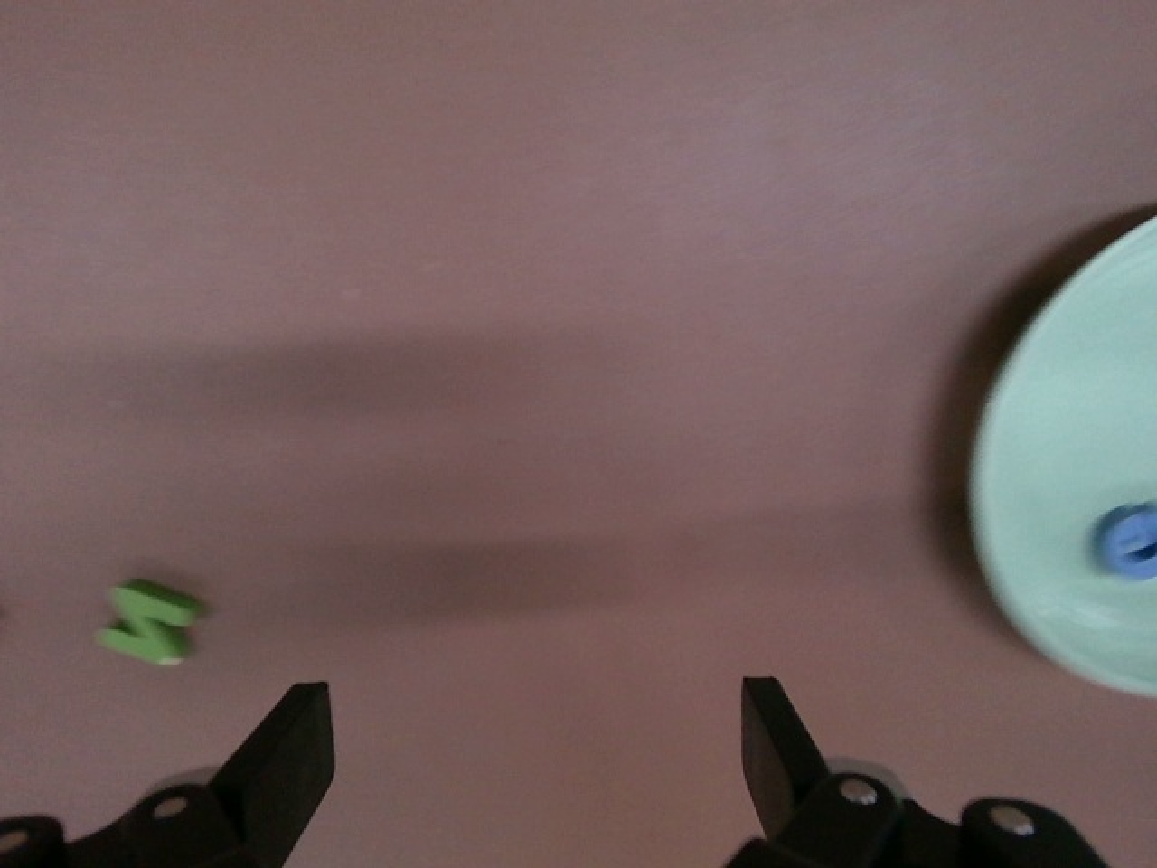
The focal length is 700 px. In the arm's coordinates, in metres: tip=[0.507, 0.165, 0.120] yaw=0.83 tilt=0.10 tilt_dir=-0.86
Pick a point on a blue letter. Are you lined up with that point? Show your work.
Blue letter: pixel (1128, 541)
Spot straight below the gripper: (556, 518)
Gap right in the image ≈ 0.230 m
Gap up in the image ≈ -0.009 m
Image right, in the arm's axes = (cos(yaw), sin(yaw)) = (cos(0.83), sin(0.83)) = (0.675, 0.738)
Image up, in the arm's axes = (-sin(yaw), cos(yaw)) = (-0.738, 0.675)
Move = gap right * image right + gap up * image up = 0.230 * (0.675, 0.738) + (-0.009) * (-0.738, 0.675) = (0.162, 0.164) m
Target = tip + move = (0.507, 0.165) + (0.162, 0.164) = (0.669, 0.329) m
Distance to move = sqrt(0.162^2 + 0.164^2) = 0.231 m
Lined up (within 0.02 m)? 0.231 >= 0.02, so no
